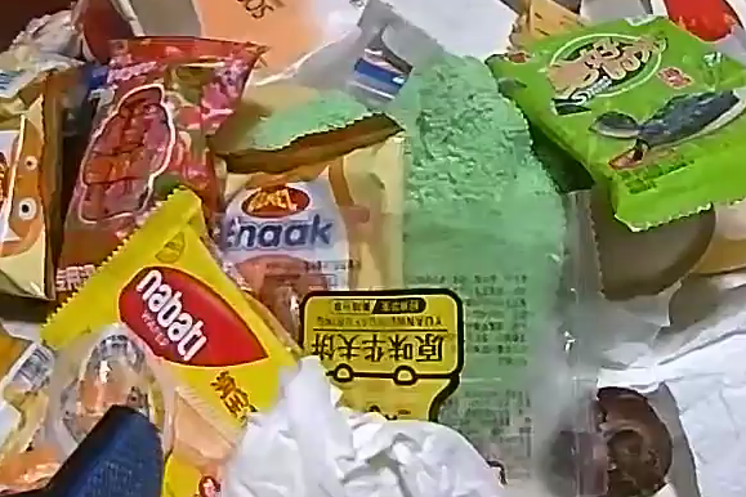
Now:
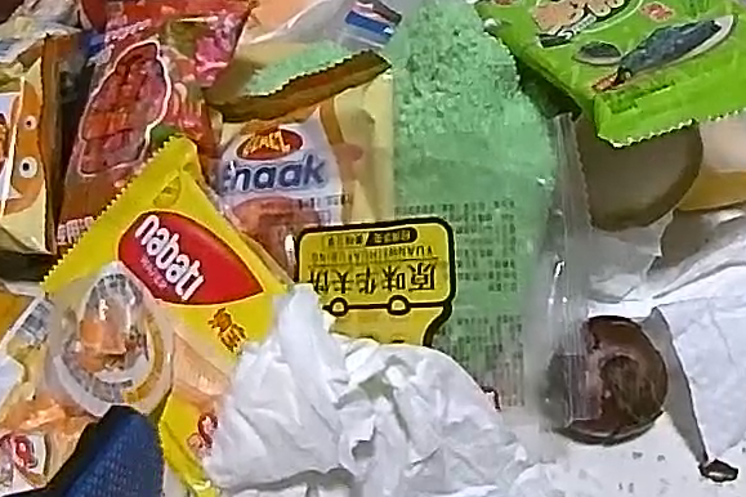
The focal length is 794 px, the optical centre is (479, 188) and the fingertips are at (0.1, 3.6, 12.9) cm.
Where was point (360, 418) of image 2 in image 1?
[366, 493]
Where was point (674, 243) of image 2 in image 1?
[682, 310]
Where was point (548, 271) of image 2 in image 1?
[557, 343]
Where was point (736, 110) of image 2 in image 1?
out of view
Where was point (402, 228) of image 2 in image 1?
[411, 297]
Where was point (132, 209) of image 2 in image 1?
[133, 262]
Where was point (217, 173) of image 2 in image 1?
[221, 227]
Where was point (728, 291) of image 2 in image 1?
[735, 364]
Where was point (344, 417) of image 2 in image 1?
[350, 492]
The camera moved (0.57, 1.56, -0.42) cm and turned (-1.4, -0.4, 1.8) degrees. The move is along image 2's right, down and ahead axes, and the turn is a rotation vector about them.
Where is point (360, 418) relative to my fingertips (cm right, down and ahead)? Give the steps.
In image 1: (366, 493)
Lens distortion: too large to triangulate
Estimated depth: about 20.8 cm
Right of the camera: about -3.2 cm
Down from the camera: about 6.3 cm
From the fingertips = (right, down, depth) - fingertips = (-3.2, 6.3, 20.8) - (0.1, 3.6, 12.9) = (-3.3, 2.7, 7.9) cm
Is that point where the fingertips would close? no
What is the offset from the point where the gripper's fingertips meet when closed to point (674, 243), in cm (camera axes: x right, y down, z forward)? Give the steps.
In image 1: (682, 310)
Lens distortion: small
With the camera's turn undone = (682, 310) rotated by (1.4, 0.4, -1.8) degrees = (691, 284)
Disparity in y = 284 - 243 = 41 px
Pixels from centre = 284 - 188 = 96 px
Depth = (focal length * move down - pixels from centre * move ahead) / disparity = (794 * 1.56 - 96 * (-0.42)) / 41 = (1238.64 - (-40.32)) / 41 = 1278.96 / 41 = 31.2 cm
Right of the camera = (x - centre x) * depth / focal length = (674 - 479) * 31.2 / 794 = 7.7 cm
Down from the camera = (y - centre y) * depth / focal length = (243 - 188) * 31.2 / 794 = 2.2 cm
From the fingertips = (right, down, depth) - fingertips = (7.7, 2.2, 31.2) - (0.1, 3.6, 12.9) = (7.6, -1.4, 18.3) cm
Is that point where the fingertips would close? no
